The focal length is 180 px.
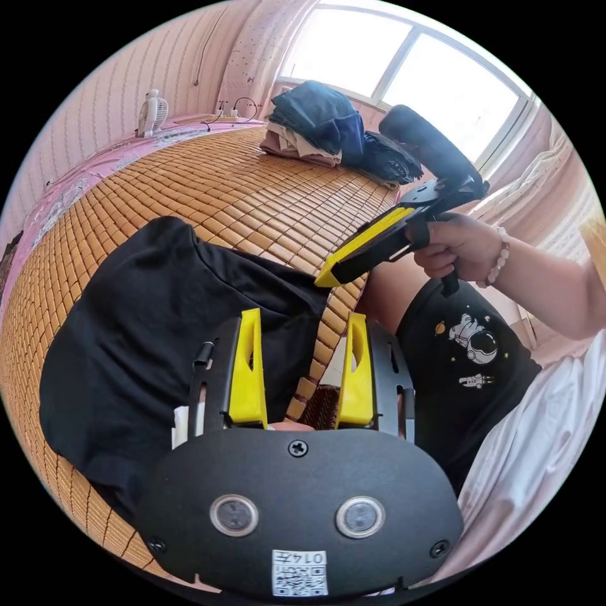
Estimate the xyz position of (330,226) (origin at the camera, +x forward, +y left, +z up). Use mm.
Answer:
(324, -46, 157)

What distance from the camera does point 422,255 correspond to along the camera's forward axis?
0.153 meters

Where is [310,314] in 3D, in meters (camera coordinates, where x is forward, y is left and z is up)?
(0.209, -0.005, -0.007)

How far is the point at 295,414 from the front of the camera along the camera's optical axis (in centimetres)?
17.1

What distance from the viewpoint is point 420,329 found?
0.707ft

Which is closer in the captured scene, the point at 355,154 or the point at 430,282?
the point at 430,282

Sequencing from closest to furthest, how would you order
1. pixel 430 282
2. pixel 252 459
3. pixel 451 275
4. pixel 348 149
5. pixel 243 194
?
1. pixel 252 459
2. pixel 451 275
3. pixel 430 282
4. pixel 243 194
5. pixel 348 149

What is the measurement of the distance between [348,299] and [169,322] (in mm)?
239

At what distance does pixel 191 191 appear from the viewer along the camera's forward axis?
0.277 m

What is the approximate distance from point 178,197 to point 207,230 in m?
0.142

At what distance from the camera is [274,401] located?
16.1 centimetres

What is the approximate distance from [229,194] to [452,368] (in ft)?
1.521

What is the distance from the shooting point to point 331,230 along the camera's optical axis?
31.8 centimetres

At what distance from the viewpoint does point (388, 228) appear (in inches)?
5.08

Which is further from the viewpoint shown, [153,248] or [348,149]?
[348,149]

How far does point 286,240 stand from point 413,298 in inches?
8.59

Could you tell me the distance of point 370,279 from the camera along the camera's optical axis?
323 mm

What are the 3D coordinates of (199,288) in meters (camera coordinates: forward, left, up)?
(0.190, 0.127, 0.023)

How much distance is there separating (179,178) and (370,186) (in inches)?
23.11

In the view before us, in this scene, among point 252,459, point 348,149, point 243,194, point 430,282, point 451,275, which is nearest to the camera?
point 252,459

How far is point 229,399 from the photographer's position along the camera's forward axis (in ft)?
0.209

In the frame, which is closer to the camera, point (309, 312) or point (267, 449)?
point (267, 449)

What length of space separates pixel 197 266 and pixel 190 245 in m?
0.035
